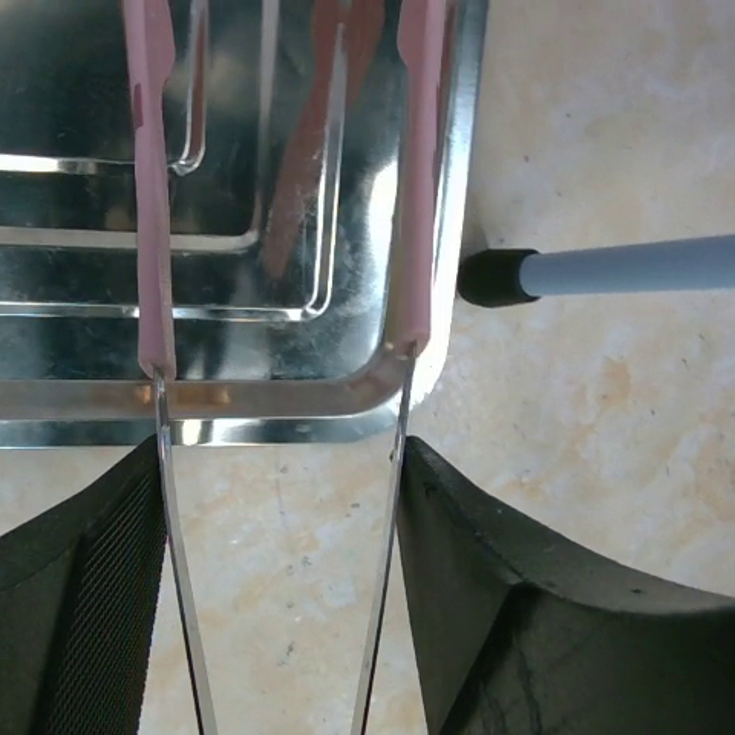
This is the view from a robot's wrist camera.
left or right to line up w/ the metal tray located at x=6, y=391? The metal tray located at x=6, y=391? left.
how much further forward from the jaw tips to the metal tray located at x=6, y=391 48 mm ahead.
